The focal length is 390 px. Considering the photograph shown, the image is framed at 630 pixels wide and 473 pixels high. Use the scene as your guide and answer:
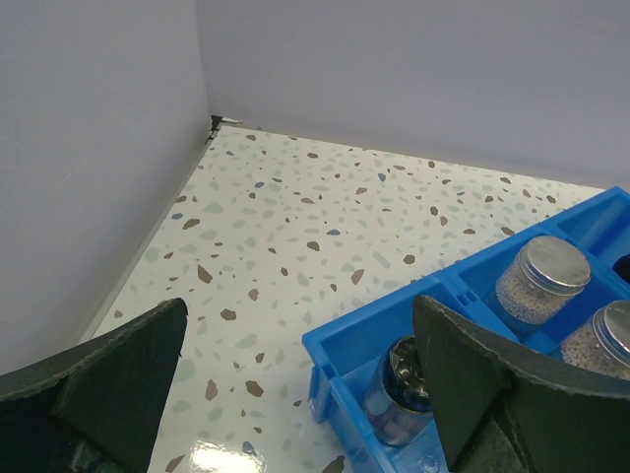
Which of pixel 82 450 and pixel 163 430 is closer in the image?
pixel 82 450

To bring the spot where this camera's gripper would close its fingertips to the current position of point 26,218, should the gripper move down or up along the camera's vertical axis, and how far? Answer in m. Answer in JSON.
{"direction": "up", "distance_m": 0.044}

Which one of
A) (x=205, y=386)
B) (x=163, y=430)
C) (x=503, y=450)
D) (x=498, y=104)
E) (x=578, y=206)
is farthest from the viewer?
(x=498, y=104)

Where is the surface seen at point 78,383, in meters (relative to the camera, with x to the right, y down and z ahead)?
(-0.052, 0.031, 0.081)

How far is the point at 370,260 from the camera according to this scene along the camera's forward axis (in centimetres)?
51.3

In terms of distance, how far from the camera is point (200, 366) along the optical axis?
397 millimetres

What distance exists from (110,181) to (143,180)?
73 mm

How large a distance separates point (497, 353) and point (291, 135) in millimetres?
675

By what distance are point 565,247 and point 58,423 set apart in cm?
38.3

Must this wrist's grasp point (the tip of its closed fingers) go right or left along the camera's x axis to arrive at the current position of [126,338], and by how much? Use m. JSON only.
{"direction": "left", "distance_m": 0.044}

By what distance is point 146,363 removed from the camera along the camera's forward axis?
0.112m

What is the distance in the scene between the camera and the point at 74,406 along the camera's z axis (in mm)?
80

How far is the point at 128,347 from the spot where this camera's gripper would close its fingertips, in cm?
6.3

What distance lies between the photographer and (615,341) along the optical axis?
0.284m

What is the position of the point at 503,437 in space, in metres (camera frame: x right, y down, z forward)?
(0.037, 0.040, 0.077)

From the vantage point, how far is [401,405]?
298 millimetres

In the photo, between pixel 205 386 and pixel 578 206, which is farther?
pixel 578 206

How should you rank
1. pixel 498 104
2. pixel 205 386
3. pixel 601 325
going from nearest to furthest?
pixel 601 325
pixel 205 386
pixel 498 104

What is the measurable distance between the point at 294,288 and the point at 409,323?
0.151 meters

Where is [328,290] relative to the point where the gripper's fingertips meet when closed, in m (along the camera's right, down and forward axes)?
(0.017, 0.038, 0.326)

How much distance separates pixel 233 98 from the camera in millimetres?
692

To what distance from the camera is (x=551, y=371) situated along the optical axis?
0.249 ft

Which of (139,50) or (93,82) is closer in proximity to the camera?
(93,82)

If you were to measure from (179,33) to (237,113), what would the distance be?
7.20 inches

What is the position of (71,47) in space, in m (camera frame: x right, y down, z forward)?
(-0.235, -0.181, 0.357)

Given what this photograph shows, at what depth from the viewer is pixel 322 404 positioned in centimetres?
32.6

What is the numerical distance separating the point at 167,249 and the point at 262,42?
1.193ft
